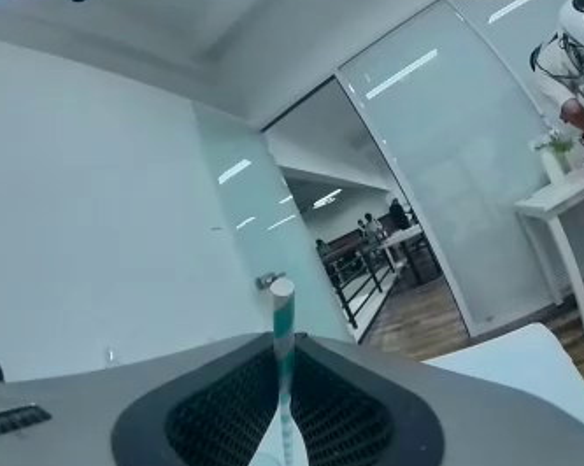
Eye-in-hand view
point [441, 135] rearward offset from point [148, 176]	0.36 m
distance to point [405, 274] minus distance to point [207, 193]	3.09 m
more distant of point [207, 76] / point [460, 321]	point [207, 76]
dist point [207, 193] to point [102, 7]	1.92 m
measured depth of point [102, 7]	1.43 m
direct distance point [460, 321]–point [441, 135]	1.56 m
